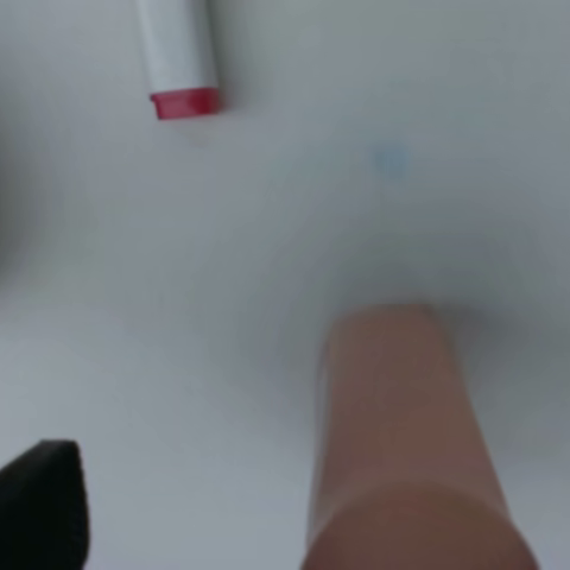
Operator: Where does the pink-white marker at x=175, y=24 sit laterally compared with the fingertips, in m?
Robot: 0.037 metres to the left.
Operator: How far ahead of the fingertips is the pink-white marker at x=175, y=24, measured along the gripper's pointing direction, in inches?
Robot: 2.3 inches in the pointing direction.
